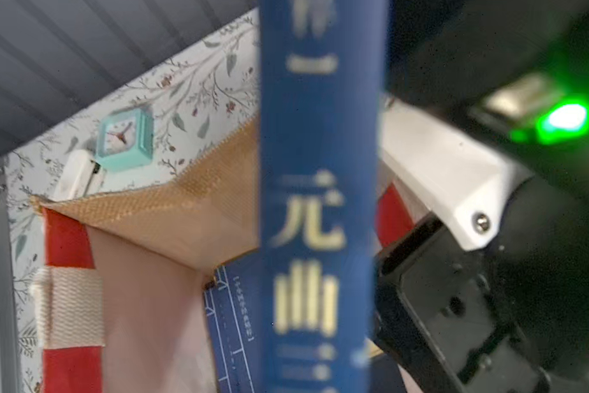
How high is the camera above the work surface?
Roughly 42.5 centimeters
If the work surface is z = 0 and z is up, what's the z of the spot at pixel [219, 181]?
Roughly 22.2 centimeters
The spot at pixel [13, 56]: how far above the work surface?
Roughly 10.5 centimeters
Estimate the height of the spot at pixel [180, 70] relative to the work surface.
Roughly 0.0 centimeters
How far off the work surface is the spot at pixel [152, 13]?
Roughly 6.0 centimeters
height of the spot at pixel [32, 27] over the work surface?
Roughly 12.1 centimeters
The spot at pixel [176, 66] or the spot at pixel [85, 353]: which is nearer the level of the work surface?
The spot at pixel [176, 66]
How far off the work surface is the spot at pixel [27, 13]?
Roughly 13.8 centimeters
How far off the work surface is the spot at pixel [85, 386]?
Roughly 22.4 centimeters
